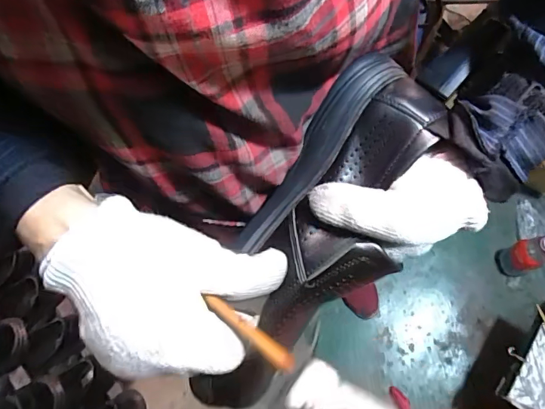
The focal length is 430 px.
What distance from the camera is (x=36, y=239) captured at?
0.249 m

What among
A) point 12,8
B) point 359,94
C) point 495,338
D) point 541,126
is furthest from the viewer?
point 495,338

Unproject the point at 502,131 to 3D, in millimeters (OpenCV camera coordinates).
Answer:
(145, -46, 254)

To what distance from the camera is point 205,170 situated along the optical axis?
27.4cm

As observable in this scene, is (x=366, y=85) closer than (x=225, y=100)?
No

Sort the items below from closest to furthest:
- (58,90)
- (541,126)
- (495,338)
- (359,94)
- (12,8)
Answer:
(12,8) < (58,90) < (541,126) < (359,94) < (495,338)

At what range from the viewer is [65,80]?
216 mm

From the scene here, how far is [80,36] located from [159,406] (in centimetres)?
126.3

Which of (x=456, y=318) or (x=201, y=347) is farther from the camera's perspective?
(x=456, y=318)

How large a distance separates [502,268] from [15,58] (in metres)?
1.273

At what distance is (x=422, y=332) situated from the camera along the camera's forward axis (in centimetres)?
117.1

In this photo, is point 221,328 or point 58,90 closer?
point 58,90

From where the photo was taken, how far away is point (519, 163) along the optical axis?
26.0 cm

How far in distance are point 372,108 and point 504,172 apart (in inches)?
3.76

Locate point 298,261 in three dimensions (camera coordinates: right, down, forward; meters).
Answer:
(0.018, 0.036, 0.282)

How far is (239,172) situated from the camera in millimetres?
286

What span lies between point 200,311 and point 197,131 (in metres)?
0.099

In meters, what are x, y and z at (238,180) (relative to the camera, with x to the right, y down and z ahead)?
(-0.022, -0.018, 0.297)

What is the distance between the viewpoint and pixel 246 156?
27.0cm

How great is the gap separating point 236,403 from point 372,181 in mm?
178

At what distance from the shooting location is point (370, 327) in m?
1.198

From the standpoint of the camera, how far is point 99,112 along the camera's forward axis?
0.234 metres

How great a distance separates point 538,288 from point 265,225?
1.169 meters
